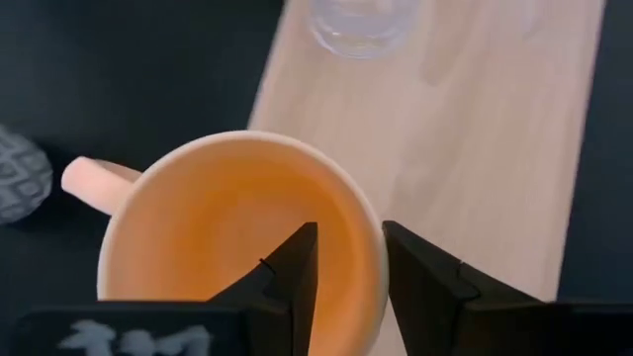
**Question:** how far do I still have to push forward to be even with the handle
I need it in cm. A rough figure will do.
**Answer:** 1

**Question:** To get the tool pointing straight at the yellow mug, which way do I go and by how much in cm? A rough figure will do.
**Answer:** left 5 and up 0

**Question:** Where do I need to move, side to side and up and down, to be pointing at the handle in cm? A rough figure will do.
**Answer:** left 9 and up 2

